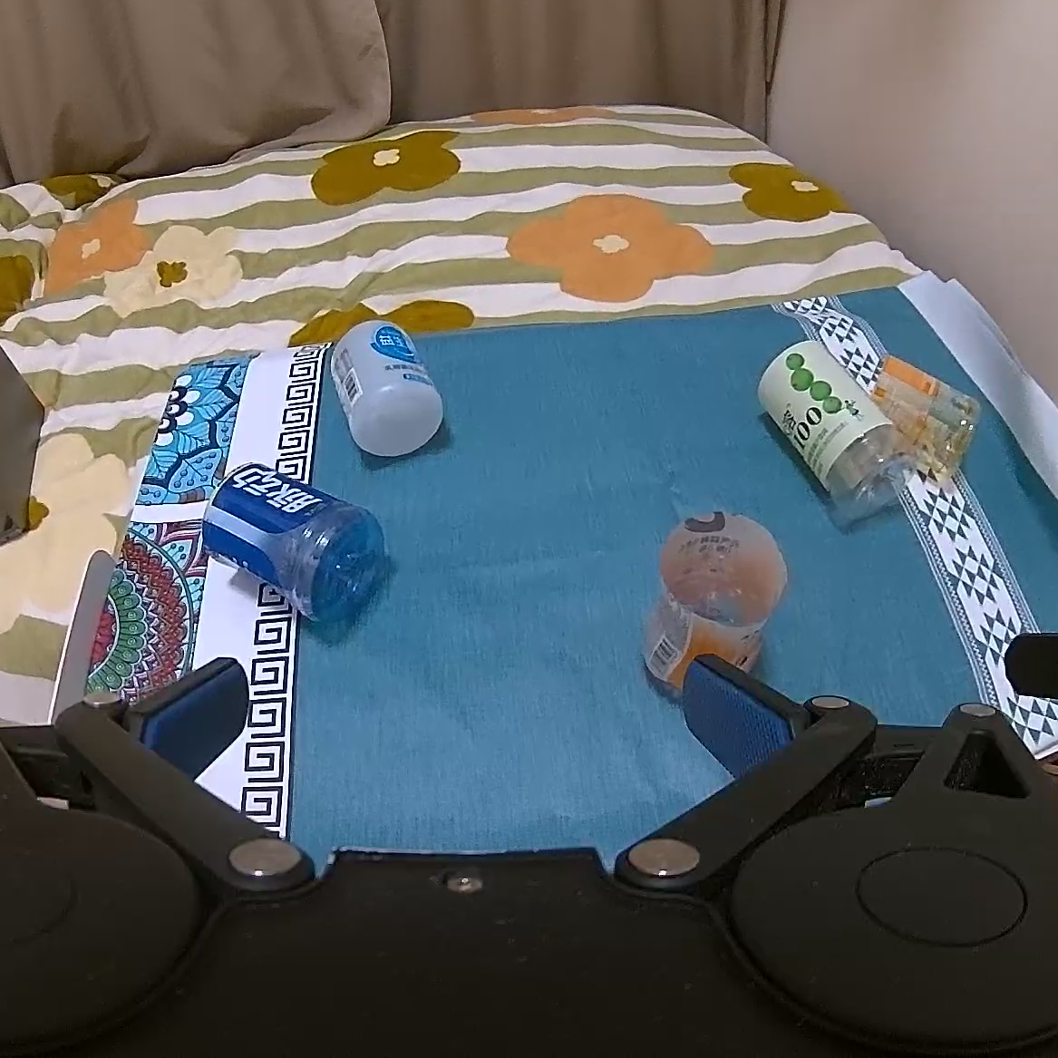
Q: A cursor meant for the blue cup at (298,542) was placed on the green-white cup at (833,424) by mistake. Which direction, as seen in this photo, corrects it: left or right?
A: left
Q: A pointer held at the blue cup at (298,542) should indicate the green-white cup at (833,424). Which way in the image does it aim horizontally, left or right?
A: right
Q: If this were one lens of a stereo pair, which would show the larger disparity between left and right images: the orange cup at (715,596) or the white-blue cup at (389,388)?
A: the orange cup
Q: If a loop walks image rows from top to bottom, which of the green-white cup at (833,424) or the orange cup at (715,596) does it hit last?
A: the orange cup
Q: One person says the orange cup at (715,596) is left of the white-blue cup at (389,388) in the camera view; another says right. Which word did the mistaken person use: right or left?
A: left
